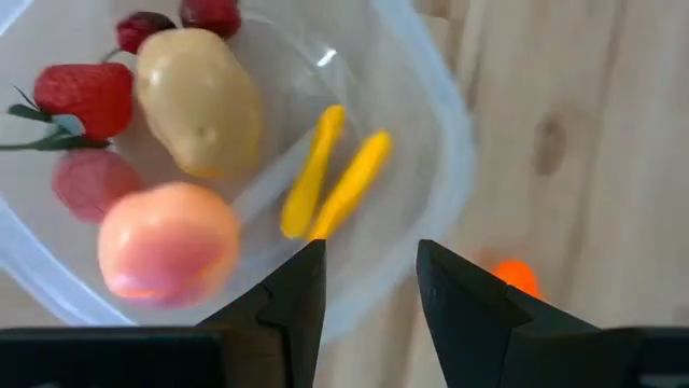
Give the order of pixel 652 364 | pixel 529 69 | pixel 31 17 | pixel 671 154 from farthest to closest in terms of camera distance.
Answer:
pixel 671 154 > pixel 529 69 > pixel 31 17 > pixel 652 364

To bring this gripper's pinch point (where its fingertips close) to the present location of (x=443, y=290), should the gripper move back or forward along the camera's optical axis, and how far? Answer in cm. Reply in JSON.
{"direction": "back", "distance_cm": 2.3}

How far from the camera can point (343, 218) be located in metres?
0.172

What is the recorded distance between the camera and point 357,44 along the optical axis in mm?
168

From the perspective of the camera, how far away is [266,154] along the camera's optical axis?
16.9cm

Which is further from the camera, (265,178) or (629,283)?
(629,283)

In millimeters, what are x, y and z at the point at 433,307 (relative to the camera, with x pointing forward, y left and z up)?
(92, -23, -29)

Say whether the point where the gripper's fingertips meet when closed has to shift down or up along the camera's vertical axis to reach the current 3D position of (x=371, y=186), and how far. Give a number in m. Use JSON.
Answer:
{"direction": "up", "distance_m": 0.025}

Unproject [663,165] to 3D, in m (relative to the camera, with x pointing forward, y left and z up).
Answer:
(0.208, -0.191, 0.020)

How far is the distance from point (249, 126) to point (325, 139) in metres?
0.037

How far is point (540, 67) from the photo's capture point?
18.5 centimetres

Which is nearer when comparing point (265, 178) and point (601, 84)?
point (265, 178)

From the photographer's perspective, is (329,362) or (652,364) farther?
(329,362)

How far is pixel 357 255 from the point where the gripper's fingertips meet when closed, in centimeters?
7.6

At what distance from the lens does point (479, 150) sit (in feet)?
0.611

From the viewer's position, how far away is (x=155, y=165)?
16.0 centimetres

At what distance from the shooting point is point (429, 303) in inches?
3.75

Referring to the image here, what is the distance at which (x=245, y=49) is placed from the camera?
0.525ft

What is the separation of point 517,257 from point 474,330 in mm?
148

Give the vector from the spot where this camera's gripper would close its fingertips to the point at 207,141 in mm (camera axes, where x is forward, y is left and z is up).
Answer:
(21, 63, 40)

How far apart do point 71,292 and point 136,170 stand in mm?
71

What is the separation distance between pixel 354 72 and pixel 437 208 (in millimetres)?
82

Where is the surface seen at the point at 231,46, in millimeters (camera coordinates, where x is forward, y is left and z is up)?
(159, 53, 69)

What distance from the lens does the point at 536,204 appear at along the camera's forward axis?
0.197 metres

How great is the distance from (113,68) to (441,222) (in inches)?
6.59

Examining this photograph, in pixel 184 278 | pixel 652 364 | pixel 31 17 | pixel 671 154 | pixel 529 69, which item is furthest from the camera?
pixel 671 154

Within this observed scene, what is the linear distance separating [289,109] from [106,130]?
77 mm
